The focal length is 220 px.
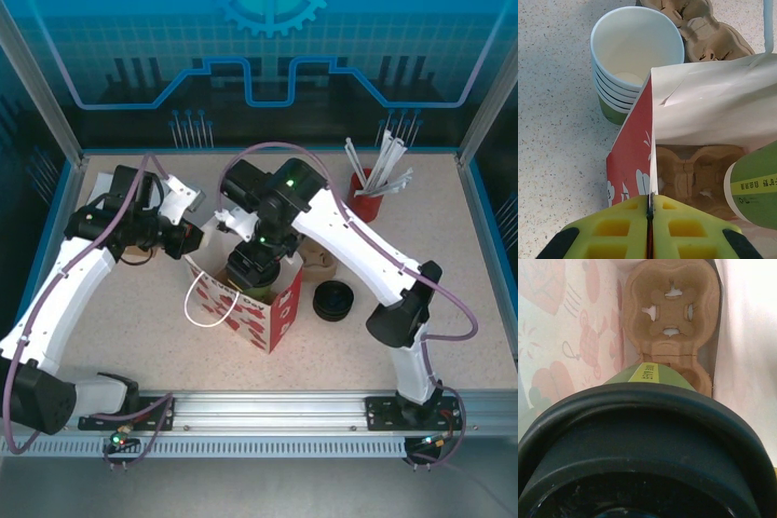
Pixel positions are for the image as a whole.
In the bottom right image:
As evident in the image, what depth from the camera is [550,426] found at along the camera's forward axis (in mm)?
61

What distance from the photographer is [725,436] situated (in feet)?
0.203

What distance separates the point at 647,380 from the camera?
0.299ft

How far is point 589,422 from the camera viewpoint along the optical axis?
6.0 cm

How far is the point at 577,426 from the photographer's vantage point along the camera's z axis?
6.1cm

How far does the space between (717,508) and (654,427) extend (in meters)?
0.025

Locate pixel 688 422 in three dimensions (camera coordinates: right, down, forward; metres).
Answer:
(0.011, 0.009, 0.061)

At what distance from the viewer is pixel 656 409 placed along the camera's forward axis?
0.195 feet

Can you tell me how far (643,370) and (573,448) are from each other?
0.219 ft

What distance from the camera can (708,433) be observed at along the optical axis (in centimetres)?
6.2

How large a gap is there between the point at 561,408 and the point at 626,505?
31mm

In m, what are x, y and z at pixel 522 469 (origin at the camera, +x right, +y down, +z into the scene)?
(-0.041, 0.027, 0.069)

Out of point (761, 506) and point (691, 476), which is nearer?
point (691, 476)

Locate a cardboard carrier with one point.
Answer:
(671, 304)

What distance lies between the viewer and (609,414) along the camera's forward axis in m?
0.061

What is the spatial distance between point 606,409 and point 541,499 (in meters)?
0.028
